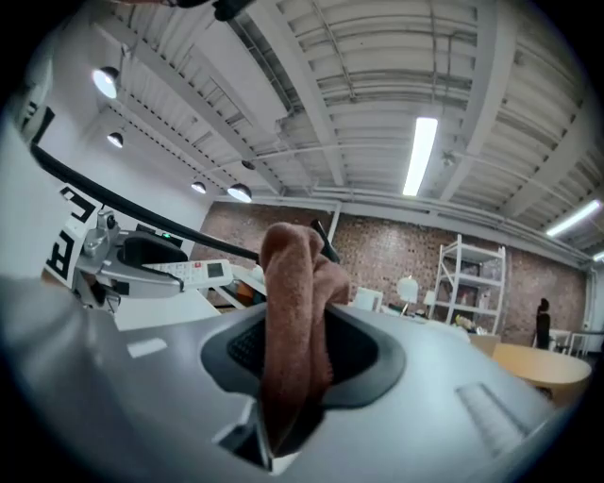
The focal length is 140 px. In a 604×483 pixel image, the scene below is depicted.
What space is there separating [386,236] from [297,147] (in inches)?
92.83

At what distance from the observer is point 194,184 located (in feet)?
12.468

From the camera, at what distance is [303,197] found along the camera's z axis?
3409 mm

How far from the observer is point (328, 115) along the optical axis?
1.589 metres

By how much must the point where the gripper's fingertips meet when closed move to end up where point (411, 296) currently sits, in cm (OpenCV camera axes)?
(67.0, 32.3, 60.3)

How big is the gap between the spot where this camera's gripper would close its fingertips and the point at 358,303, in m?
1.024

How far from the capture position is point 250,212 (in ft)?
14.178

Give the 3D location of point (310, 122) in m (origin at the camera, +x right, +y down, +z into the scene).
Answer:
(0.096, -1.708, 1.810)

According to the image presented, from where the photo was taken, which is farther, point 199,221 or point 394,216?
point 199,221

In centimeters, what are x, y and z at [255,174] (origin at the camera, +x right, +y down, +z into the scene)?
(-139.6, -175.0, 381.7)

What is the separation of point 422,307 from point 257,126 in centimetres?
411.6

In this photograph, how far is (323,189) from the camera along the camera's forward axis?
2819 millimetres

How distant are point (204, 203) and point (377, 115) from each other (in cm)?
621.2

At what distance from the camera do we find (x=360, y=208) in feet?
9.385

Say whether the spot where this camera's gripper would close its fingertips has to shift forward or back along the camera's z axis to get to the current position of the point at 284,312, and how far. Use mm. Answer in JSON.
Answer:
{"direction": "back", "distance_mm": 39}

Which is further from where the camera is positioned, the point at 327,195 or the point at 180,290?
the point at 327,195

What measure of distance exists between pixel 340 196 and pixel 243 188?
76.36 inches

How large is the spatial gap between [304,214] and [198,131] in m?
3.321

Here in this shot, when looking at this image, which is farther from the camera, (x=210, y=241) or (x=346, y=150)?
(x=346, y=150)

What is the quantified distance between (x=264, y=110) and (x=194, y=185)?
12.458 feet

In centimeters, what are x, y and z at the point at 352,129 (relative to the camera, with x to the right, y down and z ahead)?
(70.4, -152.7, 171.7)

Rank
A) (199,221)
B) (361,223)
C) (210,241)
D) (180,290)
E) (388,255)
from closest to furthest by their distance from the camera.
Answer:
(180,290)
(210,241)
(388,255)
(361,223)
(199,221)

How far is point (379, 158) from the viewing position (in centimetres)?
200.6

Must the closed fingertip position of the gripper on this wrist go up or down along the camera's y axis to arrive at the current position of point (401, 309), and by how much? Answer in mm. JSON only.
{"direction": "down", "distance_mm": 995}

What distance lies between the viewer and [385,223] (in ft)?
8.431

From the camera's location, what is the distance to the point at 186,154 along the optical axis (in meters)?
2.988

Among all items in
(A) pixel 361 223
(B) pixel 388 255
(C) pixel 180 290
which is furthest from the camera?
(A) pixel 361 223
